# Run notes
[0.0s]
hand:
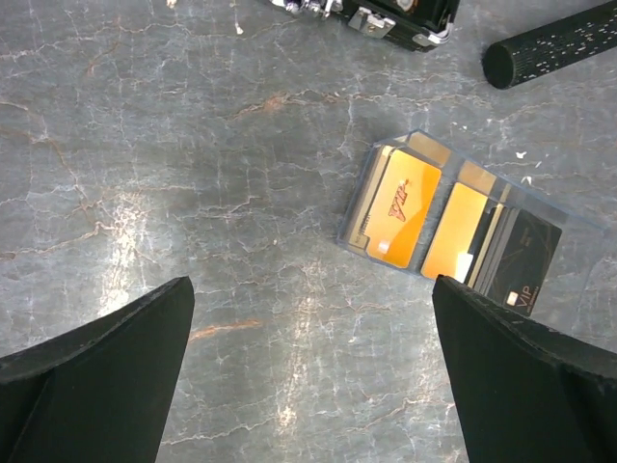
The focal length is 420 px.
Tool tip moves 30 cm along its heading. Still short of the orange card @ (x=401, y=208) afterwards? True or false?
False.
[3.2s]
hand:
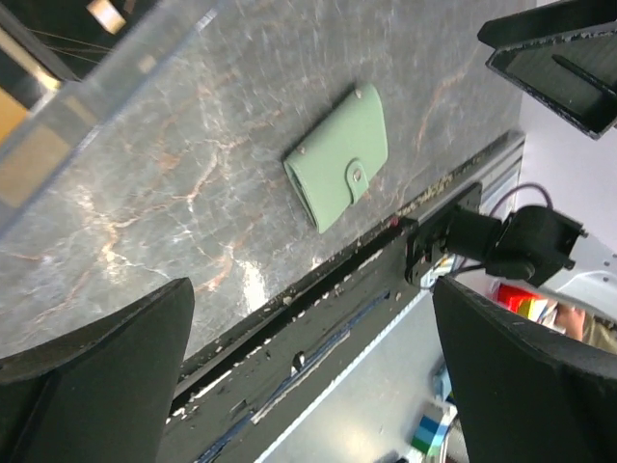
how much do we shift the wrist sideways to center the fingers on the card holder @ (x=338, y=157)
1.9 cm right.
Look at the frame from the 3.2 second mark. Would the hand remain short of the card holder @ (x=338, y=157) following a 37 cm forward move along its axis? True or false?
False.
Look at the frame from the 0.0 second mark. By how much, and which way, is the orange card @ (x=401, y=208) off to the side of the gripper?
6.9 cm right.
